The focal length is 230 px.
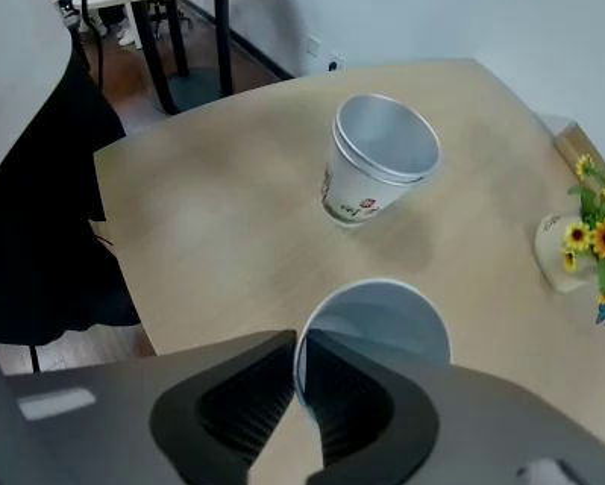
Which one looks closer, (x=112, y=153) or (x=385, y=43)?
(x=112, y=153)

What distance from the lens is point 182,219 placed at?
18.3cm

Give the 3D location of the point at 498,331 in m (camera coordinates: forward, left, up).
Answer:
(0.190, -0.202, -0.097)

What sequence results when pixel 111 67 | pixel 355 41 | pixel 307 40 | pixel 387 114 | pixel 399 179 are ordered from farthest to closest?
pixel 111 67 > pixel 307 40 > pixel 355 41 > pixel 387 114 > pixel 399 179

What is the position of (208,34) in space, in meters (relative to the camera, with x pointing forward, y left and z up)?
(1.637, 0.941, 2.042)

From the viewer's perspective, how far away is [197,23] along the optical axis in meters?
1.718

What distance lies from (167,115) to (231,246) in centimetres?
147.3

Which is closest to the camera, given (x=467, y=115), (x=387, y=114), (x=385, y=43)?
(x=387, y=114)

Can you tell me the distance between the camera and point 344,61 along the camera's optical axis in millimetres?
916

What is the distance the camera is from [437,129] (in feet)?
0.931

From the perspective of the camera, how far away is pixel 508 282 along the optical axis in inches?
8.37

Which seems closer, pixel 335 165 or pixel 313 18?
pixel 335 165

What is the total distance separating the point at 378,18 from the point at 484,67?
0.480 m

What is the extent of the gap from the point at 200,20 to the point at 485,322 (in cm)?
326.4

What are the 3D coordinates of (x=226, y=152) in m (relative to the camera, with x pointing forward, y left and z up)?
(0.213, 0.077, 0.090)

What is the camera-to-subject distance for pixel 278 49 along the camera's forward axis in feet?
4.047

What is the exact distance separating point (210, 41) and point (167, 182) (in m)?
2.393

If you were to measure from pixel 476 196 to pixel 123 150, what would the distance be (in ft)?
1.389

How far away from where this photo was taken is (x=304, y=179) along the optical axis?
0.215 metres

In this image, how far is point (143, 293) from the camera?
0.158 metres

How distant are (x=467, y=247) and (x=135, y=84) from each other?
213.2cm

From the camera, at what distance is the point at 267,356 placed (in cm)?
8.9

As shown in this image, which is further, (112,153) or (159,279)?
(112,153)
